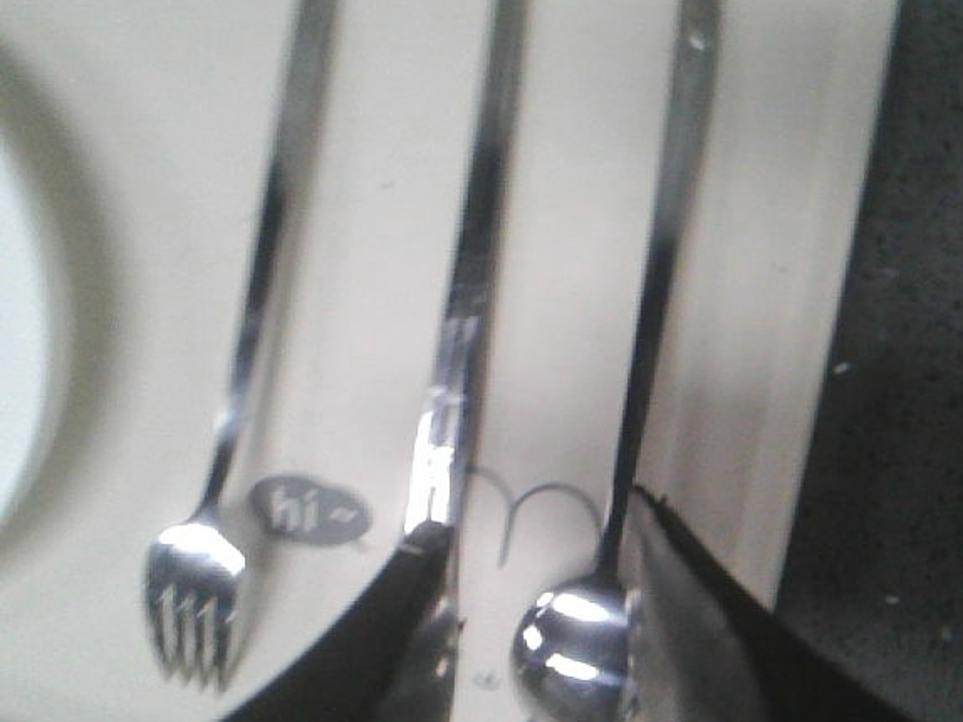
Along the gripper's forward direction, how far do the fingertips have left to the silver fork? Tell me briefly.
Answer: Something like 0.069 m.
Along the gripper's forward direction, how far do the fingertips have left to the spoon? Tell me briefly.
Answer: Something like 0.064 m.
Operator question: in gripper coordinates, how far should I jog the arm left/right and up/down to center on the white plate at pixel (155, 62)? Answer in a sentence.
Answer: It's 0.098 m left and 0.065 m up.
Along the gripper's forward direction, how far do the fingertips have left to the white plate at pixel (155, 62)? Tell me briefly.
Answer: Something like 0.121 m.
